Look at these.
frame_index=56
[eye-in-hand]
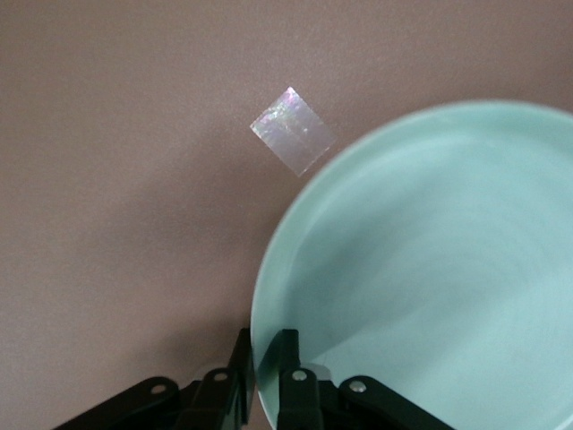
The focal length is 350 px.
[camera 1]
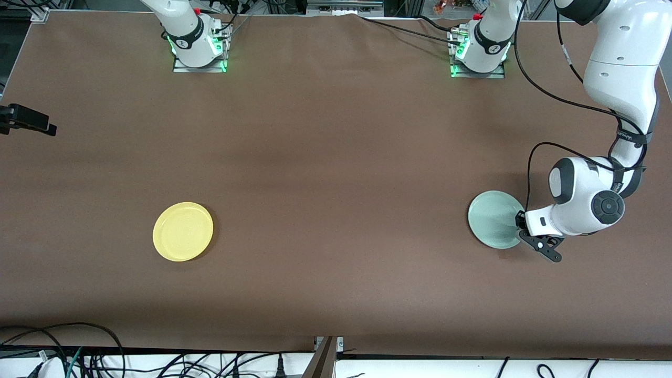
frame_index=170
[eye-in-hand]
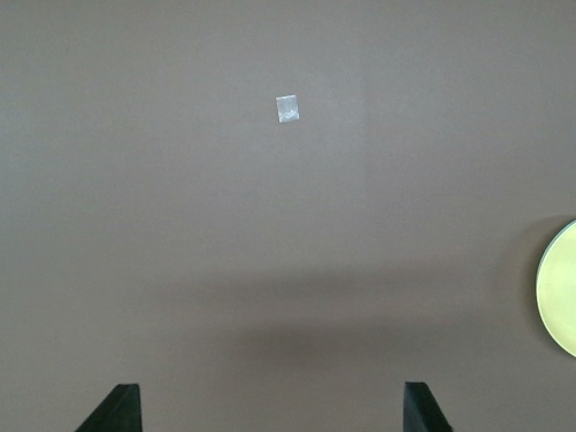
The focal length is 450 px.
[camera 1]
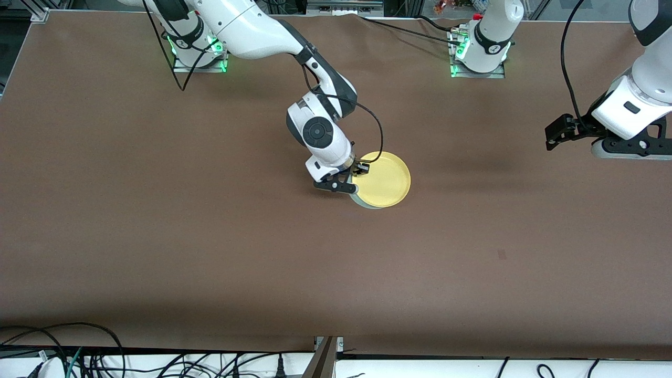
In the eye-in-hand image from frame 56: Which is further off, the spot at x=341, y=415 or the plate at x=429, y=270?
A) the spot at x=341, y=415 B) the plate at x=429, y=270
B

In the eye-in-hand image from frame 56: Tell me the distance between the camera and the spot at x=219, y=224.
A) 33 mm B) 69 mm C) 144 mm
C

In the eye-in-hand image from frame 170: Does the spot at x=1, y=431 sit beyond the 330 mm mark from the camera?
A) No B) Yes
B

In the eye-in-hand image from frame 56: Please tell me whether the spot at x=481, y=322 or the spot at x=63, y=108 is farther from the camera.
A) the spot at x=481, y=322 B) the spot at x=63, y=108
A

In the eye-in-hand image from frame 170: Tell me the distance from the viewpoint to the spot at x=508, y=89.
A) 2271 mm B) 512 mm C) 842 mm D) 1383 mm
B

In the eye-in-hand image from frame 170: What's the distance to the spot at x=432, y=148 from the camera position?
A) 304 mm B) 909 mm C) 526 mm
C

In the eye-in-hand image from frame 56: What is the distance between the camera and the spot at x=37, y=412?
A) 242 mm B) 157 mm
B

